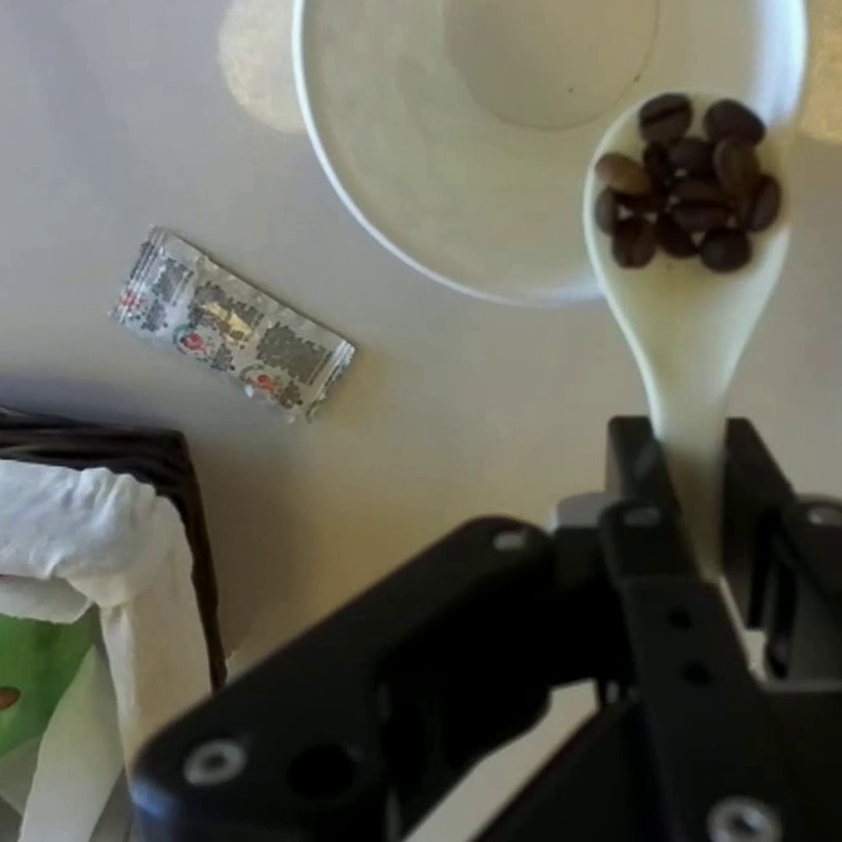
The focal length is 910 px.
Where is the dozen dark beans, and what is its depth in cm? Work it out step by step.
Position in the image: (700, 199)
Edge pixels: (596, 178), (781, 188)
Apparent span = sqrt((781 - 596)^2 + (188 - 178)^2) = 185 px
True span: about 3.2 cm
Depth = focal length * true span / apparent span = 910 * 3.2 / 185 = 15.7 cm
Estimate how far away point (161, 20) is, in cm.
26.3
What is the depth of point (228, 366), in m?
0.308
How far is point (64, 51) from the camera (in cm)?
26.7
